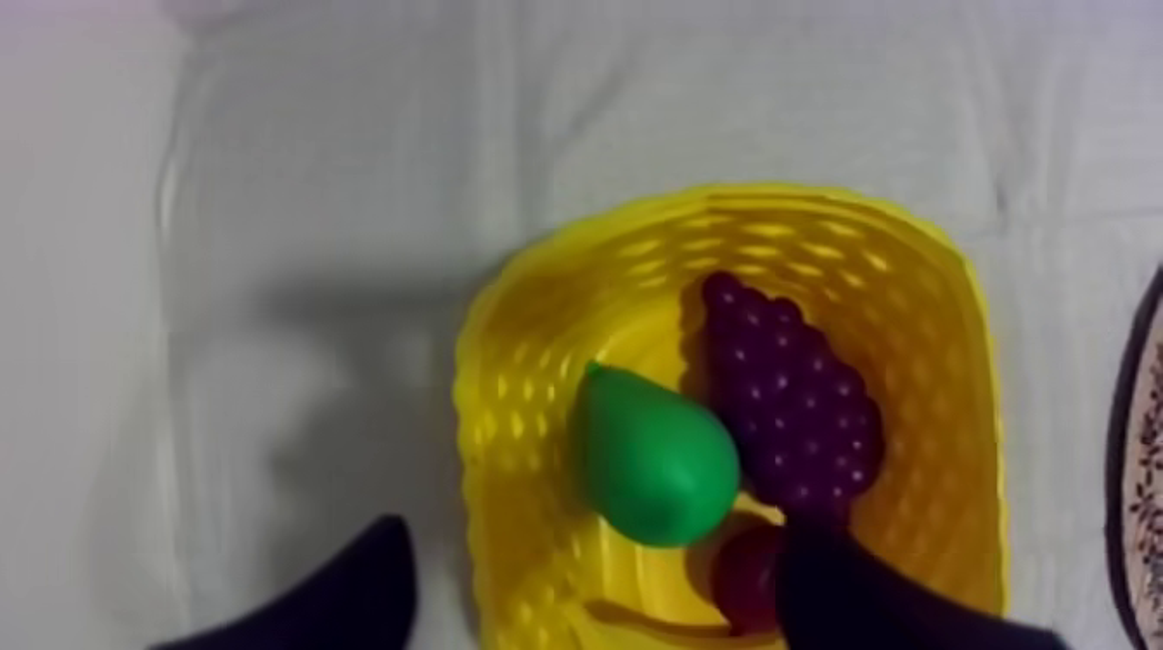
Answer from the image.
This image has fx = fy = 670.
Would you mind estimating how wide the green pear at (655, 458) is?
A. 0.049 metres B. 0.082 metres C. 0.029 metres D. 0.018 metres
B

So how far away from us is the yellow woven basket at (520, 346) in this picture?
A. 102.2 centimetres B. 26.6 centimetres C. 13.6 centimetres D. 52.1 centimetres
B

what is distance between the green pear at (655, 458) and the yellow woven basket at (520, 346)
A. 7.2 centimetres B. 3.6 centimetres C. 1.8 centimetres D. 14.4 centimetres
A

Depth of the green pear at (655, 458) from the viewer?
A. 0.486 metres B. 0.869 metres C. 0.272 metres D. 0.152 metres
C

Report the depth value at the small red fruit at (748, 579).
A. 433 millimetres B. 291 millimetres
B

